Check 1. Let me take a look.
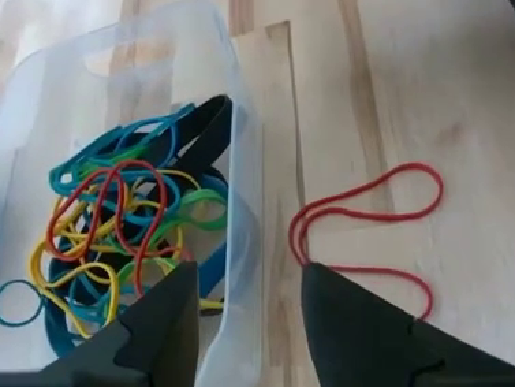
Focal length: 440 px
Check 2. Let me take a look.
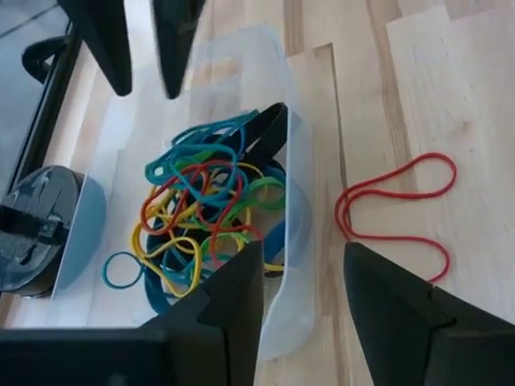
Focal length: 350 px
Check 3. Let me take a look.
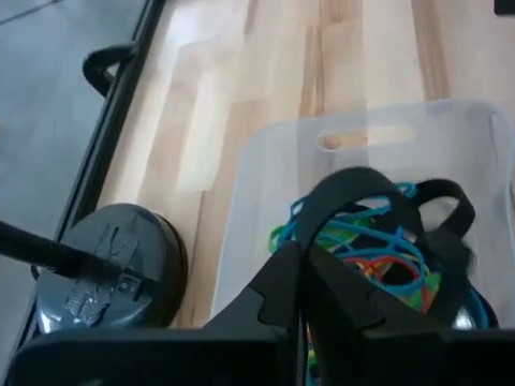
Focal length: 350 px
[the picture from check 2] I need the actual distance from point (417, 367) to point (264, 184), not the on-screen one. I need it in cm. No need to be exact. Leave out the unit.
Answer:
17
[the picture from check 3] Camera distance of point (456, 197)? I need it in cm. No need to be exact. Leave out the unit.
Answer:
20
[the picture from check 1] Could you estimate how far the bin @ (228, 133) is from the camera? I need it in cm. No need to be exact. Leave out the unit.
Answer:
24
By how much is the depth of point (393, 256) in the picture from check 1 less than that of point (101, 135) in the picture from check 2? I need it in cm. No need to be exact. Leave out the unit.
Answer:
18
